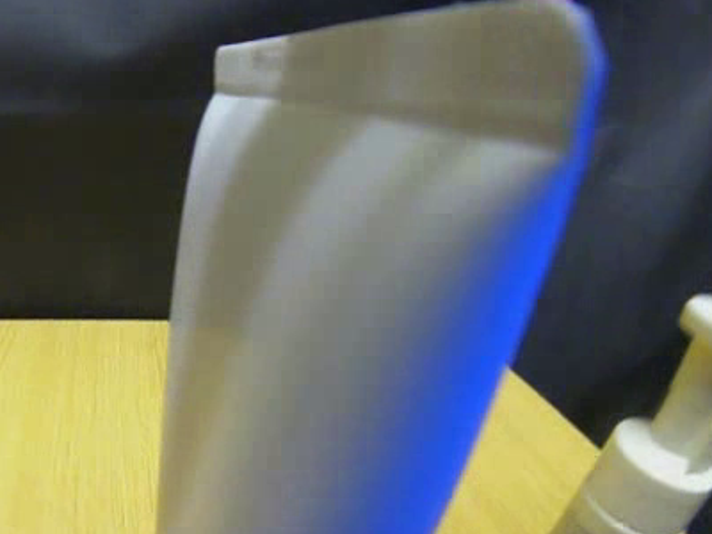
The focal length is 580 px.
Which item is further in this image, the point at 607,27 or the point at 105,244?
the point at 607,27

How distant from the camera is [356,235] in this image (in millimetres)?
52

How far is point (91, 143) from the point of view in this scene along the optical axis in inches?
13.77

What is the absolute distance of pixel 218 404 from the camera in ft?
0.202

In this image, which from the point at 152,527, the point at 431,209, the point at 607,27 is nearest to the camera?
the point at 431,209

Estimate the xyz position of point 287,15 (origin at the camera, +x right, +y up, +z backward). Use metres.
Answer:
(-0.039, 0.209, -0.369)

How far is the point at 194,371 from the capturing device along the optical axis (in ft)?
0.215

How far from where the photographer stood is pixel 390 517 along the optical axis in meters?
0.058

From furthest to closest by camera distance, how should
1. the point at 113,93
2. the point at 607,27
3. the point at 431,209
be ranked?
the point at 607,27 → the point at 113,93 → the point at 431,209

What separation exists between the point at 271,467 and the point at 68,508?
21.8 cm

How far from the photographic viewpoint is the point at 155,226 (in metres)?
0.392

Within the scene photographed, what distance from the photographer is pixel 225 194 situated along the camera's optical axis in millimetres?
64

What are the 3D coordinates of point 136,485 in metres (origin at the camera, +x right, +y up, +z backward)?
(-0.106, -0.119, -0.239)

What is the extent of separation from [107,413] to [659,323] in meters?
0.549

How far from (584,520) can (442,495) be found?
134mm

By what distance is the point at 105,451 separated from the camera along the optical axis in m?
0.258

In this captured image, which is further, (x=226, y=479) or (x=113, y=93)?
(x=113, y=93)

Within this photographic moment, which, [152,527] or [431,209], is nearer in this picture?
[431,209]

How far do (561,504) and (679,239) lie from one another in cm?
38.3

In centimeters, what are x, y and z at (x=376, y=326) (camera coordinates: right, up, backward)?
(0.2, -0.6, -5.2)

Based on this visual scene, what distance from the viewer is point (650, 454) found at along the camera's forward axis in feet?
0.492

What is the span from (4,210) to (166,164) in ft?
0.397

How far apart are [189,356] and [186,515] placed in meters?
0.025
